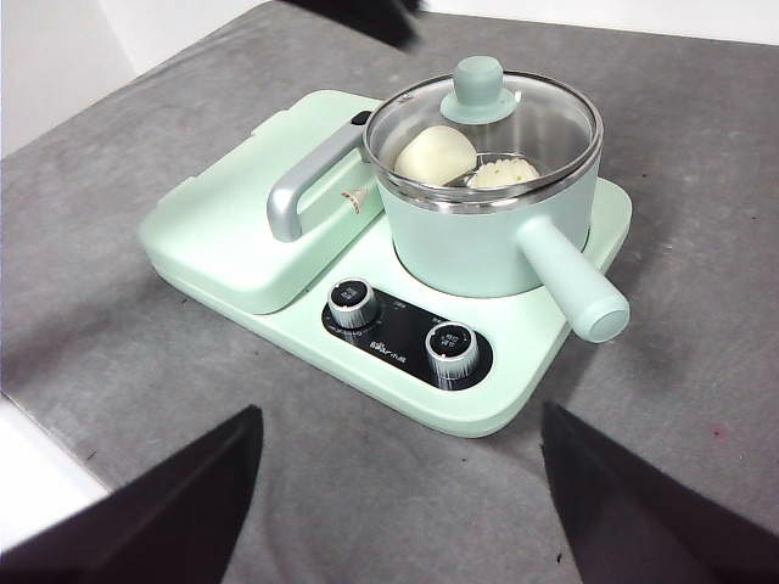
To line up with the straight side handle at column 573, row 282, the gripper must shift right.
The along-axis distance from the fingertips to the chrome handle at column 285, row 198 works out to 296 millimetres.
In the gripper's frame, the green knob at column 476, row 88 sits relative to its pointing line, up or down, at 66 millimetres up.
Projected onto the approach axis, the distance from the fingertips to the straight side handle at column 573, row 282 comes to 182 millimetres.
The mint-green round small steamer at column 494, row 231 is positioned to the gripper's right.
Centering the claw on the ridged bun at column 504, row 173 means moving it 74 millimetres to the right and 9 millimetres up.
